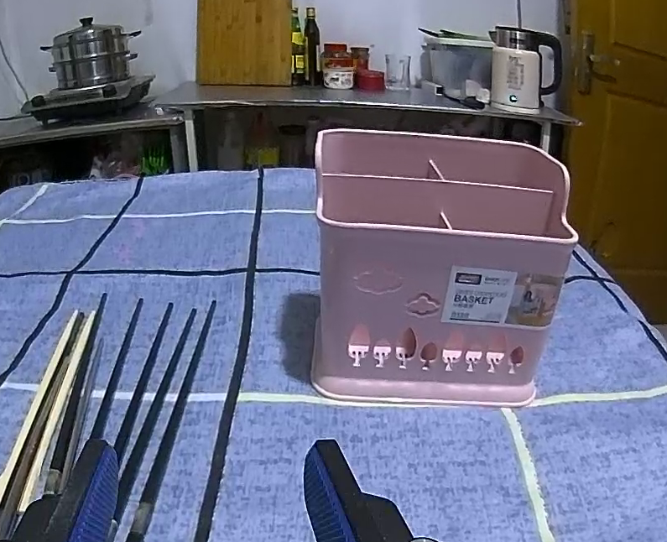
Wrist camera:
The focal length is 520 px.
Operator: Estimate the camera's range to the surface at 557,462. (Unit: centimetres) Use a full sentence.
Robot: The surface at 557,462 lies at roughly 25.6cm from the camera.
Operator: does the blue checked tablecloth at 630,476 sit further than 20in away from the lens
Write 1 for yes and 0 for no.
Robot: 0
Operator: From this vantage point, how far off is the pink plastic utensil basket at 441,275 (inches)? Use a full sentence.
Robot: From the lens, the pink plastic utensil basket at 441,275 is about 10.5in away.
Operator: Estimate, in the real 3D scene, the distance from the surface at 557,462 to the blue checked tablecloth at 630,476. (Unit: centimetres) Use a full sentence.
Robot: The vector from the surface at 557,462 to the blue checked tablecloth at 630,476 has a length of 5.0cm.
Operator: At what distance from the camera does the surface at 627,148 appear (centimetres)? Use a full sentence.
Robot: In this image, the depth of the surface at 627,148 is roughly 146.1cm.
